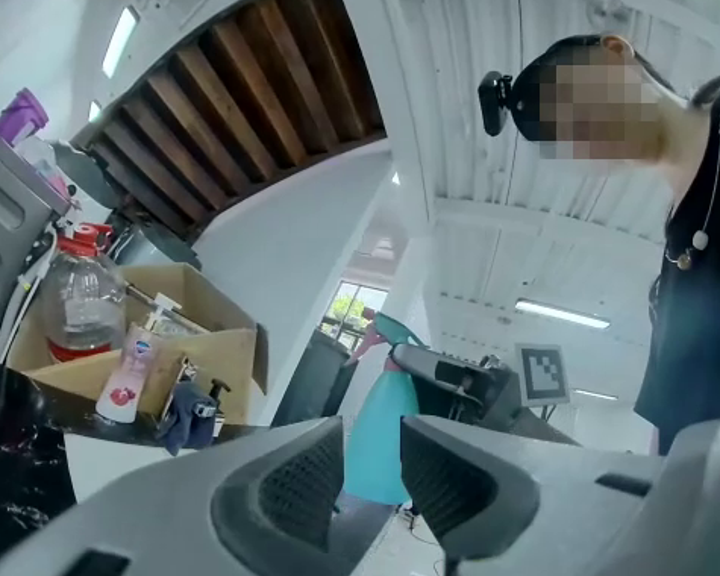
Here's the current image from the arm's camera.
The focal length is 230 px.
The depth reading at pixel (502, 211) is 1.74 m.
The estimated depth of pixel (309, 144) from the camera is 1.64 m.
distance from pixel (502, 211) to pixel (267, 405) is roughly 2.19 m
